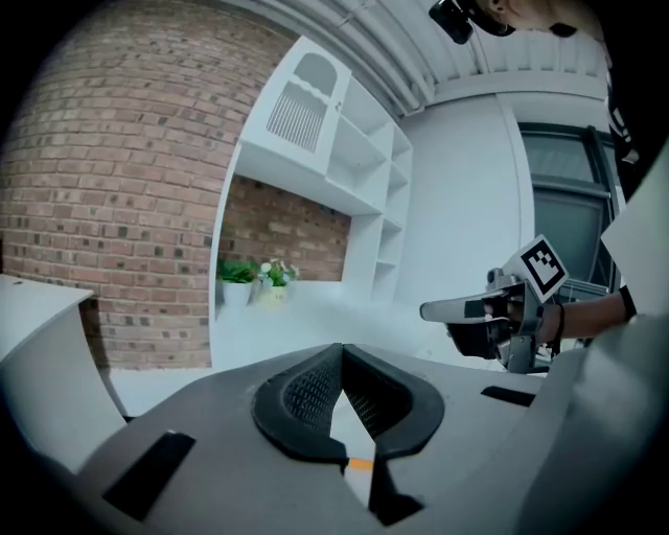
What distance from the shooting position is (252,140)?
1.091ft

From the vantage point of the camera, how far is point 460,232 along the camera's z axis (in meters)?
0.969

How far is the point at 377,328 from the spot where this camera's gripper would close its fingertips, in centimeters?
50.2

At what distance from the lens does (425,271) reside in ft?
3.717

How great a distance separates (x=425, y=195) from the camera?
1154 millimetres

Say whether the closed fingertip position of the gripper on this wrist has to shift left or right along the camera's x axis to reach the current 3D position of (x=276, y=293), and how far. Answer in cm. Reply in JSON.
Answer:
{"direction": "left", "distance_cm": 25.7}

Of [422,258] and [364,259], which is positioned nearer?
[364,259]

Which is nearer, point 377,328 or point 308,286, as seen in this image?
point 377,328

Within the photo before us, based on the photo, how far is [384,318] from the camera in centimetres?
68.4

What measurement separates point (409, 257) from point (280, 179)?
1084mm

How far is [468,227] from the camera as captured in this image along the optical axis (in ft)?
3.040

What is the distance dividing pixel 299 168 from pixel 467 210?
1.168m

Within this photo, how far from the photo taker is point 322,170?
501 millimetres

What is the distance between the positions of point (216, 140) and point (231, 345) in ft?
2.616

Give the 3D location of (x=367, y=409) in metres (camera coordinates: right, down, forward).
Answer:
(0.018, 0.088, 0.077)

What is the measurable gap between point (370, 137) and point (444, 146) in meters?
0.751

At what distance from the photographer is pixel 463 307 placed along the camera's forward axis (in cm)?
14.9

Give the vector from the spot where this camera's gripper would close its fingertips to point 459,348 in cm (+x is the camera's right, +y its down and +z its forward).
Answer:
(15.8, 5.9, 6.2)

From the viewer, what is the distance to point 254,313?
0.494m

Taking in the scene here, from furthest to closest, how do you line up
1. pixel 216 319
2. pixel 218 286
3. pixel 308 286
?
pixel 308 286 > pixel 218 286 > pixel 216 319

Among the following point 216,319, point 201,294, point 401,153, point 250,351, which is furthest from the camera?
point 401,153

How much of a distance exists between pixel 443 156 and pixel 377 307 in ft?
4.477

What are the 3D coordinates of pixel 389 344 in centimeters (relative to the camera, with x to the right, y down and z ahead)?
(15.7, 24.1, 45.0)

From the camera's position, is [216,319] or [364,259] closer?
[216,319]

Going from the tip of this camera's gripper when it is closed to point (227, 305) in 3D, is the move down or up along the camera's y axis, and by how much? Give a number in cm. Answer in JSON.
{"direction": "down", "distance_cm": 8.4}

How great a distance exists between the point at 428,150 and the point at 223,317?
5.987 ft

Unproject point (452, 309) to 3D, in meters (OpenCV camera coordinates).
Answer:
(0.131, 0.050, 0.156)
